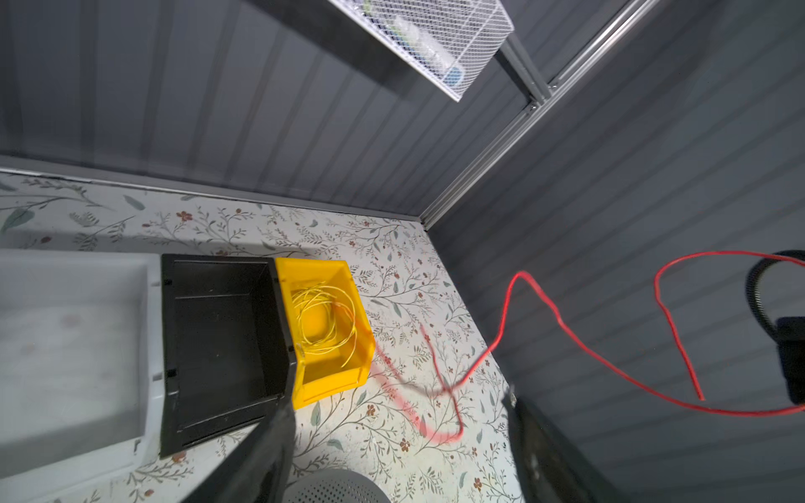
For a robot that picked up the grey perforated spool, which way would it carry it to reach the white bin seen at column 82, row 383, left or right in the frame? Answer: left
To get to the grey perforated spool, what vertical direction in the photo does the white bin seen at column 82, row 383 need to move in? Answer: down
Which vertical direction in the image is the black bin seen at column 230, row 357 from the grey perforated spool? Answer up or down. Answer: up
Should the glossy yellow bin seen at column 323, row 378 go down or up in the frame in order to reach the grey perforated spool? Answer: down
In the photo, does the black bin seen at column 230, row 357 lie right or left of the white bin seen at column 82, row 383? Answer: right
Suppose the gripper doesn't move. Would the glossy yellow bin seen at column 323, row 378 need to move left to come in line with it? Answer: no
